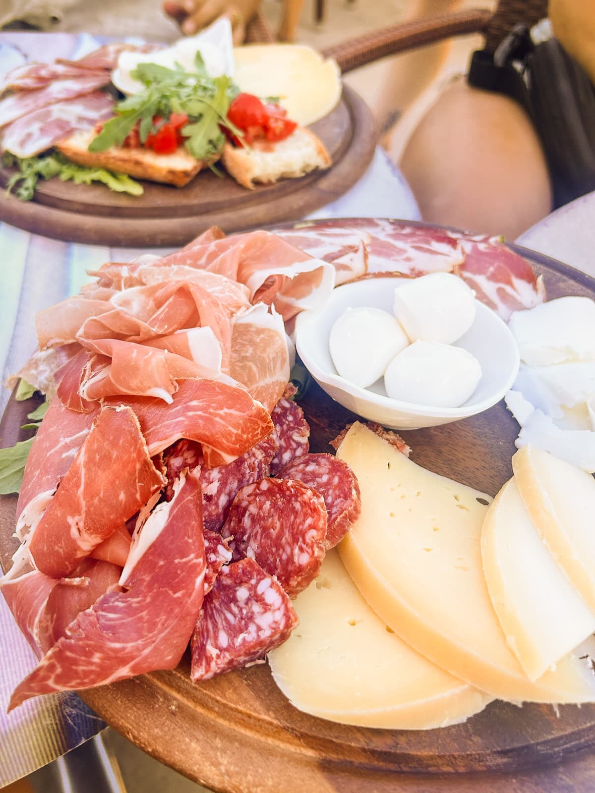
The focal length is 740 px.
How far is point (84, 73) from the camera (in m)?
0.66
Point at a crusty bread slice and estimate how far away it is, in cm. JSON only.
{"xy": [133, 160], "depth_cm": 56.7}
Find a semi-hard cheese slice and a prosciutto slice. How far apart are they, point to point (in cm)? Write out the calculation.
Semi-hard cheese slice: pixel (362, 664), depth ≈ 31.5 cm
Prosciutto slice: pixel (136, 608), depth ≈ 30.3 cm
Gap in the image plane ≈ 9.7 cm
Depth gap = 31.5 − 30.3 = 1.2 cm
Total distance = √(gap in the image plane² + depth gap²) = √(9.7² + 1.2²) = 9.8 cm
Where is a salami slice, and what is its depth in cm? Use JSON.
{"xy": [240, 621], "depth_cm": 31.2}
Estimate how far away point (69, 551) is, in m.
0.32
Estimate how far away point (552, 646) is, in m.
0.30
